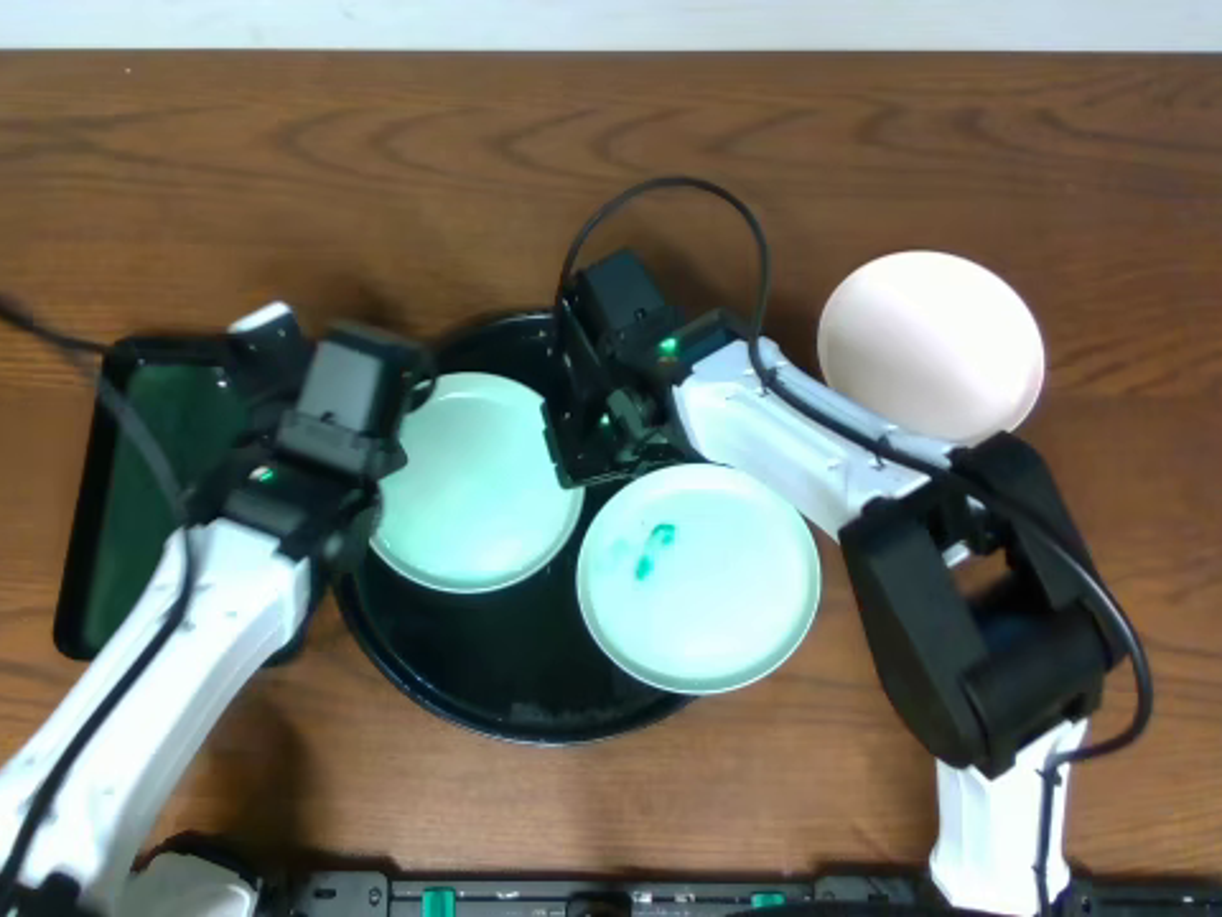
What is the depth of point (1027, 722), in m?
0.508
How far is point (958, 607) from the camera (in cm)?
49.6
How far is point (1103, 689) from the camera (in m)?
0.524
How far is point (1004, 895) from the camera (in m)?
0.631
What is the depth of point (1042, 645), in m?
0.507
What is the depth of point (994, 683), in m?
0.502
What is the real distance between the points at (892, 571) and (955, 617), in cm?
3.6
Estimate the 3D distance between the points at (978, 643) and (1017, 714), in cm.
3.7
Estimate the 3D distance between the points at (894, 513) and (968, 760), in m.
0.113
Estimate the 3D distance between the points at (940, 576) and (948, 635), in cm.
2.5
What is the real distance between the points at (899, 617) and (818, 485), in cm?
8.9
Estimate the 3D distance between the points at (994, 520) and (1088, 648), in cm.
6.9
